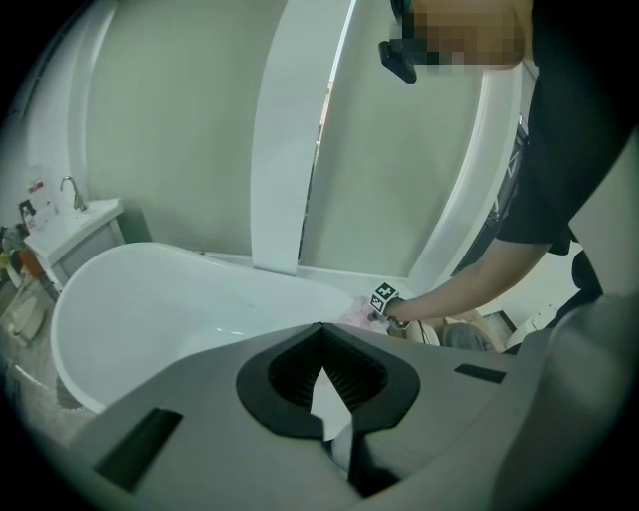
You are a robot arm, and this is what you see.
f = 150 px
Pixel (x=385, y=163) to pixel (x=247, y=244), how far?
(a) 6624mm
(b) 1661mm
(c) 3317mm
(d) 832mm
d

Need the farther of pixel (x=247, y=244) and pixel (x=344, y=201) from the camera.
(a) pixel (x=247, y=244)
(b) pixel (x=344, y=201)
a

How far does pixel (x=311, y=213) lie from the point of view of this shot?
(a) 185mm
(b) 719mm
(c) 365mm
b

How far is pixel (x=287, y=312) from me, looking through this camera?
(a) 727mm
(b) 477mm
a

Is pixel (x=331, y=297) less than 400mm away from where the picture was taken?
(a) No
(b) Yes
a

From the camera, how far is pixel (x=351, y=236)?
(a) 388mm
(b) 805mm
b

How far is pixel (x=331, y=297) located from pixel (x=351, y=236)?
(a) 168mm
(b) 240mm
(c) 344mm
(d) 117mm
c

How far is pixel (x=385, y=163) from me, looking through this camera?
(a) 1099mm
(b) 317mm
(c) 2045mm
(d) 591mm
d

